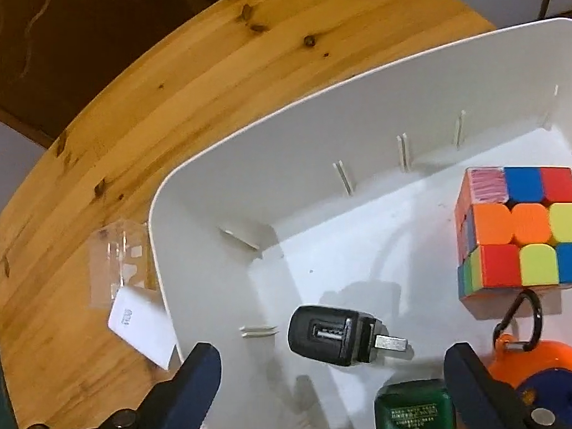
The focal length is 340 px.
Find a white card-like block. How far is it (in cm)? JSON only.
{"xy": [140, 331], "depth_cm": 16.4}
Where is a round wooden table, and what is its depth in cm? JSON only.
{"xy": [218, 70], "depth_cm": 26.5}
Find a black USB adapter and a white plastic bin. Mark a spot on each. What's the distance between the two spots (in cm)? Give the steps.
Black USB adapter: pixel (334, 336), depth ≈ 13.3 cm
White plastic bin: pixel (439, 70), depth ≈ 13.2 cm
Gap in the image plane ≈ 12.6 cm
Depth gap = 13.3 − 13.2 = 0.1 cm
Straight-line distance = √(gap in the image plane² + depth gap²) = √(12.6² + 0.1²) = 12.6 cm
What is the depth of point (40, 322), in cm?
26.0
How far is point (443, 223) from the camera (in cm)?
19.2
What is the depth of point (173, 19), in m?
0.954
